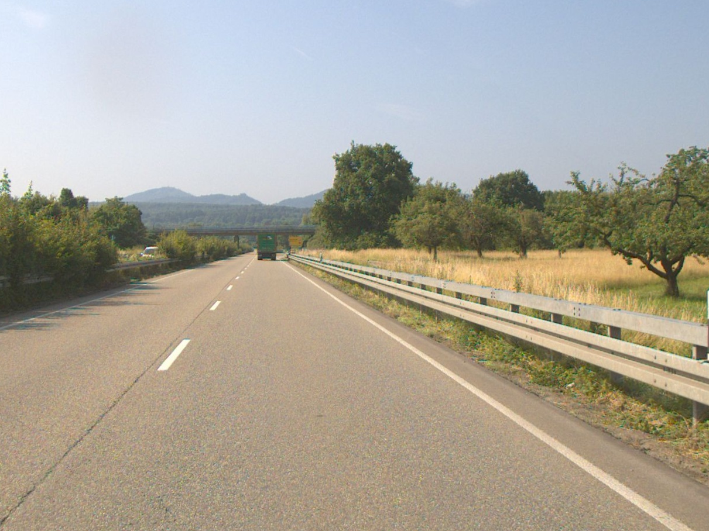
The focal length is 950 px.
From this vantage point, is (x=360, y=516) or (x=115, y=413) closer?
(x=360, y=516)

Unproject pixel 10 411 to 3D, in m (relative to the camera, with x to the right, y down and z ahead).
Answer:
(-3.19, 1.29, 8.58)

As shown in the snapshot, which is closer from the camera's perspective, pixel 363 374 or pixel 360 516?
pixel 360 516

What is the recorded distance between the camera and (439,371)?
40.1 ft

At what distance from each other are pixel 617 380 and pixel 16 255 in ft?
61.0

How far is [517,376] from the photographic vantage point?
40.2 ft

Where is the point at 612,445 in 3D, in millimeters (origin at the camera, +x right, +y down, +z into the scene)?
(2059, 1374, 7784)

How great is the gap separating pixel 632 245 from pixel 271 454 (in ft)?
108

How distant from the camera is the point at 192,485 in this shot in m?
6.10

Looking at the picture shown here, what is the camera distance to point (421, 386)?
10845 mm

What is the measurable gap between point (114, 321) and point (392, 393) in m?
10.5

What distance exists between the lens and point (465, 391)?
10.5 m

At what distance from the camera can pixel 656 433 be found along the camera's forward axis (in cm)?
854

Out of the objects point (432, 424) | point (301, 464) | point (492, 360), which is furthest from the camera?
point (492, 360)

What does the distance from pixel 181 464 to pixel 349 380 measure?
4610 mm

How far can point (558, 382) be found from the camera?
464 inches

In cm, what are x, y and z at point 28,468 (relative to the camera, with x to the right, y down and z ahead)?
(-224, 134, 639)

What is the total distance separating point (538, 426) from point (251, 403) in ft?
9.09

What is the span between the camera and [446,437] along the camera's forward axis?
7.91 m

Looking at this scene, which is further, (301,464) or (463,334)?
(463,334)

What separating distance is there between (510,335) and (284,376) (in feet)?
14.8

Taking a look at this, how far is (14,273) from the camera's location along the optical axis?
24657mm

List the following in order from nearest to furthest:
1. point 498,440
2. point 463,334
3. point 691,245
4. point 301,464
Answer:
point 301,464, point 498,440, point 463,334, point 691,245
